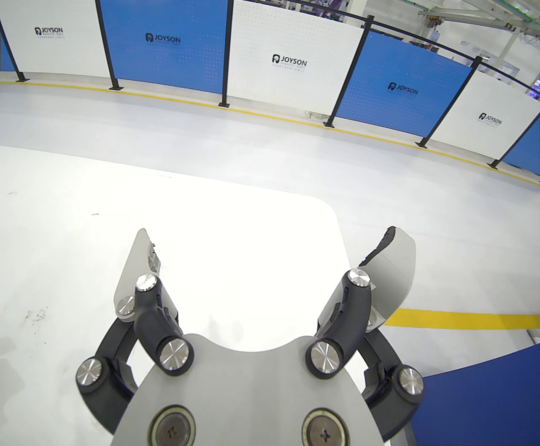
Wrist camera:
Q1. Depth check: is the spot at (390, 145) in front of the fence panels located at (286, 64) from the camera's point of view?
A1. No

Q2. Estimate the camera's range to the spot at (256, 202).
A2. Roughly 0.41 m

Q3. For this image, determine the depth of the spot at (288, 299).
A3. Roughly 0.28 m

